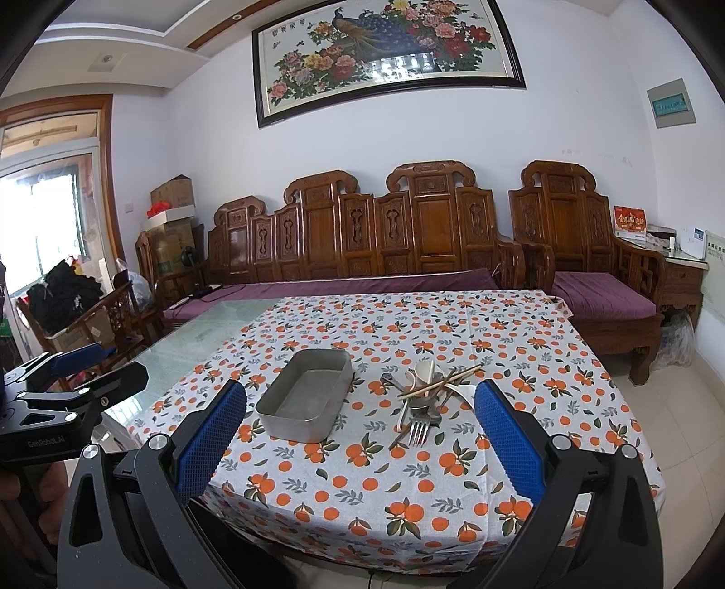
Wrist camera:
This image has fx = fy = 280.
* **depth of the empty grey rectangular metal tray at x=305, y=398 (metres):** 0.51
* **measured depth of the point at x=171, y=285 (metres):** 1.75
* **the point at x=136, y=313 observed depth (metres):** 1.17
